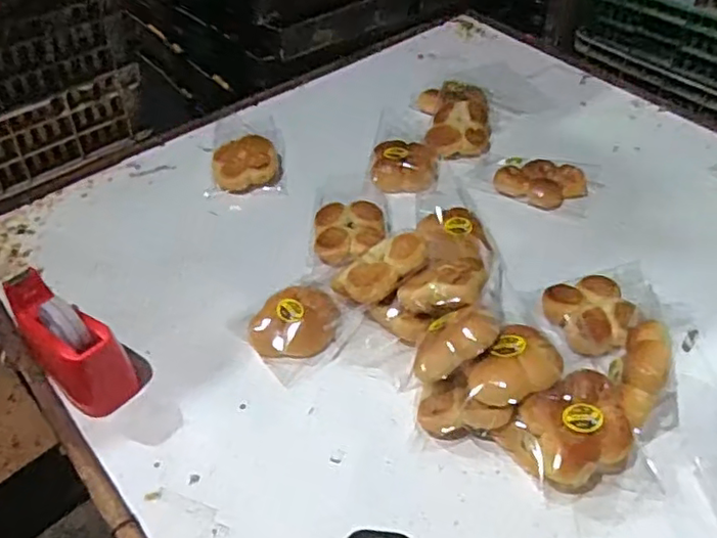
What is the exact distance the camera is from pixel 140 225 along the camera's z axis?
3.207ft

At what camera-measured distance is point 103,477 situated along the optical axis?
0.70 meters

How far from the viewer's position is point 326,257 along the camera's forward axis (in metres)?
0.89

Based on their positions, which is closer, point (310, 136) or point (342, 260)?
point (342, 260)

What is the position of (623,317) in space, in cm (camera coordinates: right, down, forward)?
(33.1, 6.1, 80.2)

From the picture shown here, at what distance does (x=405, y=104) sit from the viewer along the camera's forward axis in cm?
118.2

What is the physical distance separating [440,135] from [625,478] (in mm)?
624

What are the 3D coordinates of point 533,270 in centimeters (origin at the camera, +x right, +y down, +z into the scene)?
(24.8, 0.2, 90.5)

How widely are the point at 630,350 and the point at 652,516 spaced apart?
0.17 meters

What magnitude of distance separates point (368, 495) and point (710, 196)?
75.1 cm

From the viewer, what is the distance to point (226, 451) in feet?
2.38

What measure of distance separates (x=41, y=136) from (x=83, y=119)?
75 mm

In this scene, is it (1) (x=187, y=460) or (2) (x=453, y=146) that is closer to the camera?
(1) (x=187, y=460)

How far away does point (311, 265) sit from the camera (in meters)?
0.89

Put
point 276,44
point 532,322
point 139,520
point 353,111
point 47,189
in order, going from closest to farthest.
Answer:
point 139,520, point 532,322, point 47,189, point 353,111, point 276,44

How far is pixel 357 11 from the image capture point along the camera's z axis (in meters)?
1.36

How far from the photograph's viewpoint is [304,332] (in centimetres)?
81.8

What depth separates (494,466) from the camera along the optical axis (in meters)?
0.71

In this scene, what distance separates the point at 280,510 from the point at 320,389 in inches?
5.99

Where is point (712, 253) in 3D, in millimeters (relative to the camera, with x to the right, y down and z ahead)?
(527, -24, 957)

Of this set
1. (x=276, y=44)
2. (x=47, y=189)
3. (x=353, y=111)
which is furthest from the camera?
(x=276, y=44)

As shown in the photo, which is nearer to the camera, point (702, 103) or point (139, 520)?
point (139, 520)

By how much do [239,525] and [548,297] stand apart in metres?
0.47
